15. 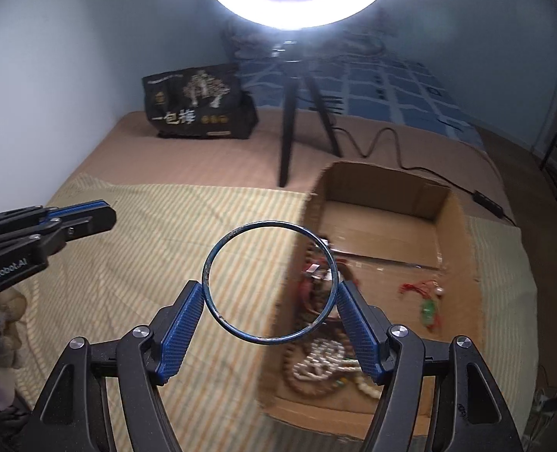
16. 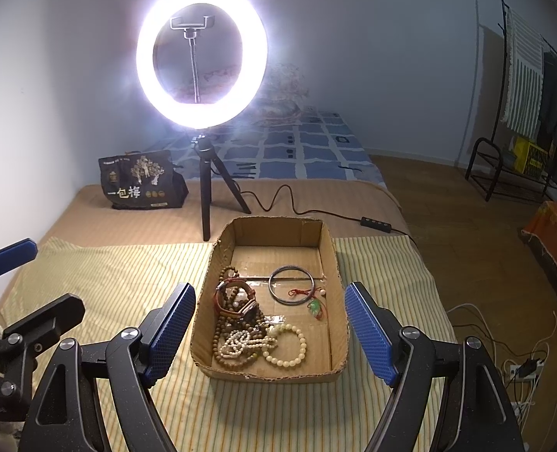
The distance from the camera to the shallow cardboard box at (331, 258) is 345mm.
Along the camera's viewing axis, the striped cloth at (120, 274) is 374mm out.
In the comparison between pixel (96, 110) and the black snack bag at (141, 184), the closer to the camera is the black snack bag at (141, 184).
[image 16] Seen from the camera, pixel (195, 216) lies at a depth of 519mm.
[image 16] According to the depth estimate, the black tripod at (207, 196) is 443mm from the camera.
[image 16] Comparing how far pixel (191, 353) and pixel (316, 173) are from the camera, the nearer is pixel (191, 353).
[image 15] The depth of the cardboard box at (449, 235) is 224mm.
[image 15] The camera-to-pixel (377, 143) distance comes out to 390mm.
